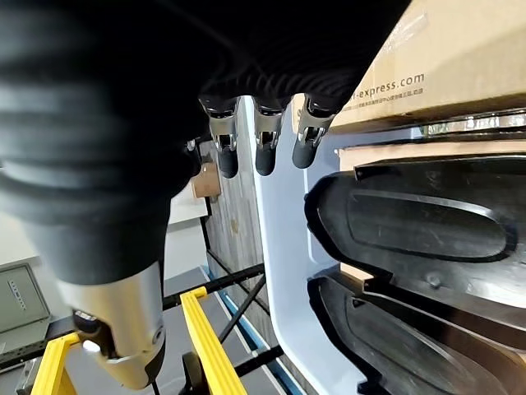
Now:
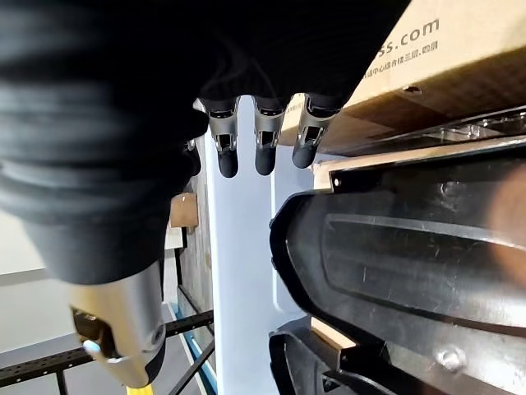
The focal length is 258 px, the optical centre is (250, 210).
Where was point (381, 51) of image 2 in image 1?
[389, 86]
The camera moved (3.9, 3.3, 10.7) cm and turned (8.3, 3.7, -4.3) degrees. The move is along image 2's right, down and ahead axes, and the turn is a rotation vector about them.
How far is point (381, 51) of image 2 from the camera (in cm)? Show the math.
In image 1: (389, 86)
Lens distortion: small
Corrected for the turn = (389, 86) rotated by (-8.3, -3.7, 4.3) degrees = (368, 141)
Shift in y = 141 - 51 = 90 px
Pixels from centre = 141 - 210 = -69 px
Depth = (focal length · move down - pixels from centre · move ahead) / shift = (258 · 3.3 - (-69) · 10.7) / 90 = (851.4 - (-738.3)) / 90 = 1589.7 / 90 = 17.7 cm
